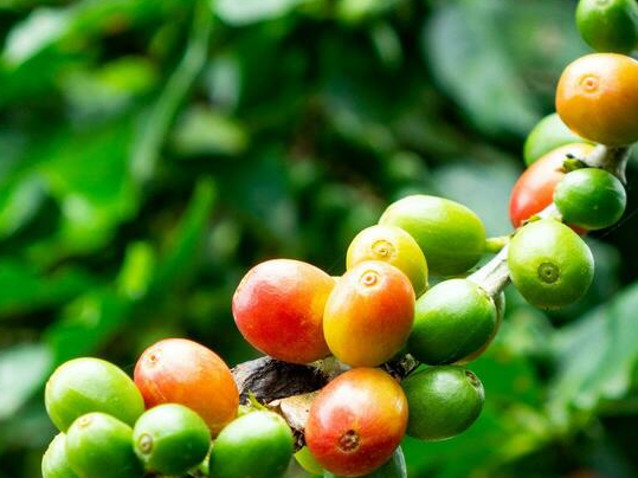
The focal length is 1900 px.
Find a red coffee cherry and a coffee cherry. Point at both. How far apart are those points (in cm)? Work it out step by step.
Red coffee cherry: at (358, 421), depth ≈ 24.8 cm
Coffee cherry: at (609, 98), depth ≈ 27.6 cm
Offset across the image ≈ 5.9 cm
Depth offset = 27.6 - 24.8 = 2.8 cm
Total distance = √(offset across the image² + depth offset²) = √(5.9² + 2.8²) = 6.5 cm
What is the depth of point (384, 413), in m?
0.248
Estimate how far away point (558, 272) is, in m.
0.263
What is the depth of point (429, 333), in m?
0.259
